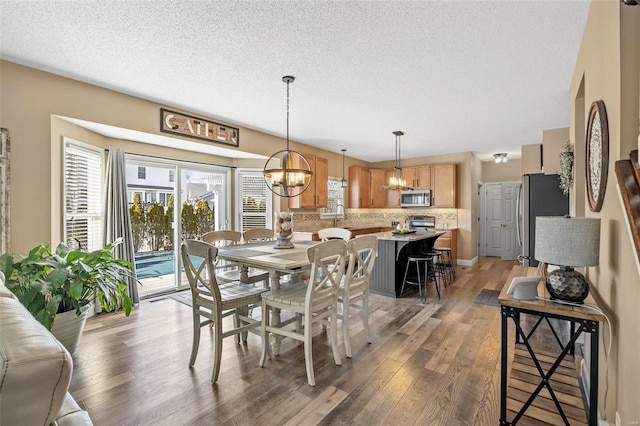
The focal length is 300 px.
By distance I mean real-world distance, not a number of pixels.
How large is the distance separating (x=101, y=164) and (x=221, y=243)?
2.24m

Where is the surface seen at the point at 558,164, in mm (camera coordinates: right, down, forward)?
(3210, -653, 4086)

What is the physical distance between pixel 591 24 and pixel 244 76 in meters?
2.59

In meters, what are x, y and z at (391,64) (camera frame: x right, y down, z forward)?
(0.61, -1.27, 2.61)

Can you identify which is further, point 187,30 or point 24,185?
point 24,185

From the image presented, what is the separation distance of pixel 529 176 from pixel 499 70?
1.55 meters

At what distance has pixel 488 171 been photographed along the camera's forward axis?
794cm

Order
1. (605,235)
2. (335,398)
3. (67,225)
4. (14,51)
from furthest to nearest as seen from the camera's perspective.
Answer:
(67,225), (14,51), (335,398), (605,235)

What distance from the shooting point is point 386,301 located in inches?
162

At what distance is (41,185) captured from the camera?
2760mm

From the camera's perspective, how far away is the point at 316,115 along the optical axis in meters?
4.05

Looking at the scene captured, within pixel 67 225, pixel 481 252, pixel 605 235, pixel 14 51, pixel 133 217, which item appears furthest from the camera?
pixel 481 252

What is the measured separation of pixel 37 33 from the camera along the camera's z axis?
2.15m

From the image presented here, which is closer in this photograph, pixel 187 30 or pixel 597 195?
pixel 597 195

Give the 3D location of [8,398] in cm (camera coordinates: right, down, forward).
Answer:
(-75, 45, 73)

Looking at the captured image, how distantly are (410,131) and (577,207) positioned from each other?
2656mm

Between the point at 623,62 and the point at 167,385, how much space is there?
317 cm

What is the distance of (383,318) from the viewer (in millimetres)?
3473

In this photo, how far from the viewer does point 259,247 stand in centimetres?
325

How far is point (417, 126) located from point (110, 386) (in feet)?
15.1

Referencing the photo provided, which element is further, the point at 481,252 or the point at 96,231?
the point at 481,252

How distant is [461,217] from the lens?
670cm

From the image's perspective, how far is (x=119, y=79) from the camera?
2896mm
